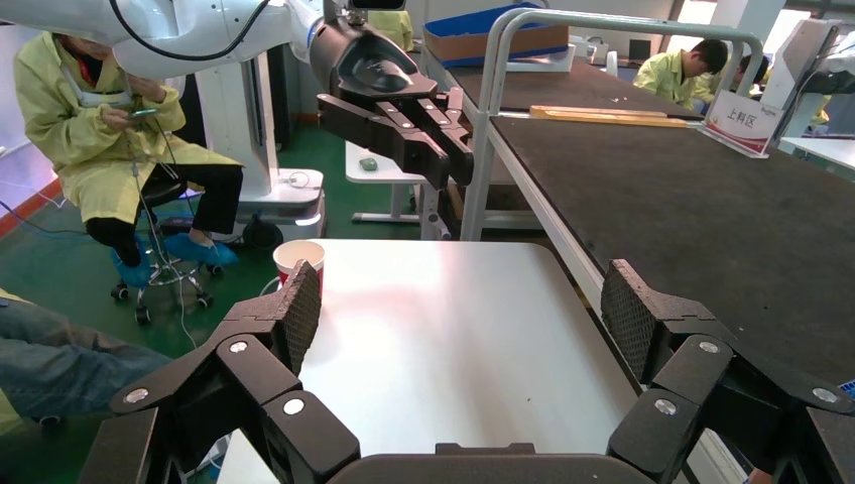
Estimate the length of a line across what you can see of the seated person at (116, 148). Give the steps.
Real size ~ 53.4 cm
Endpoints: (65, 193), (179, 95)
Size in pixels = sqrt((179 - 65)**2 + (193 - 95)**2) = 150 px
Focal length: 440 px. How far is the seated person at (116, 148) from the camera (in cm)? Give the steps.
Depth = focal length * real size / size in pixels = 440 * 53.4 / 150 = 156.6 cm
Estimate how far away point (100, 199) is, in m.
1.465
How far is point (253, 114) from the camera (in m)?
2.026
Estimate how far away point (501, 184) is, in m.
1.322
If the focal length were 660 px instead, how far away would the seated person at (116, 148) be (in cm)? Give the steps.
Depth = focal length * real size / size in pixels = 660 * 53.4 / 150 = 235.0 cm
